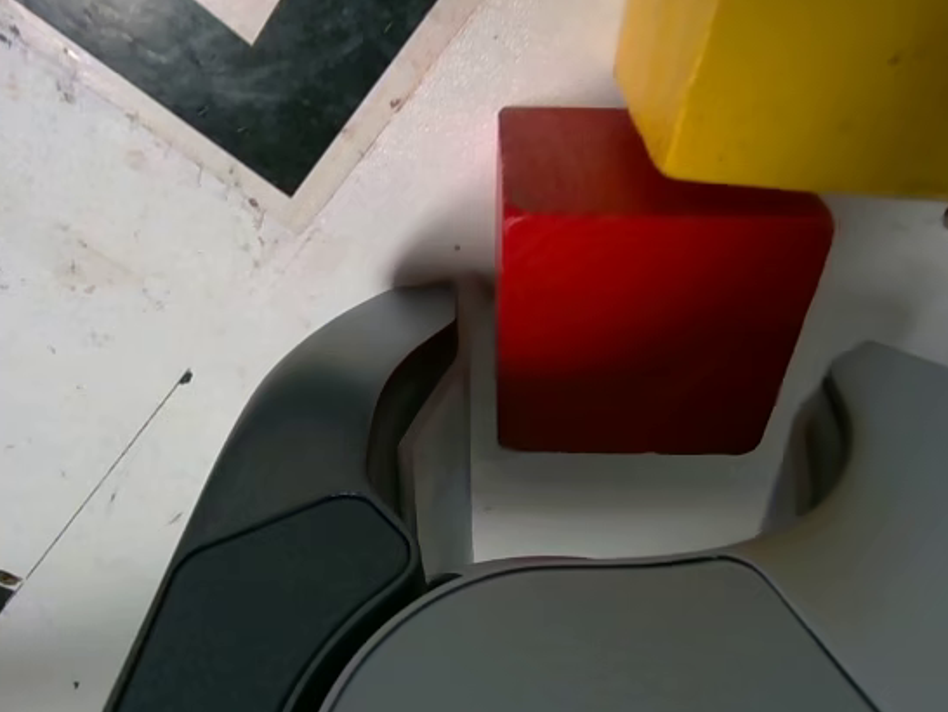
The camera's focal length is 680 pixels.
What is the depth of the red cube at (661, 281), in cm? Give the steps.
Real size ≈ 4.2 cm
Edge pixels: (497, 279), (816, 283)
Size in pixels = sqrt((816 - 497)^2 + (283 - 279)^2) = 319 px
Depth = focal length * real size / size in pixels = 680 * 4.2 / 319 = 9.0 cm
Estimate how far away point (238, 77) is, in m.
0.109
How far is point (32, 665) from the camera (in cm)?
24.4
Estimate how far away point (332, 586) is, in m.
0.067
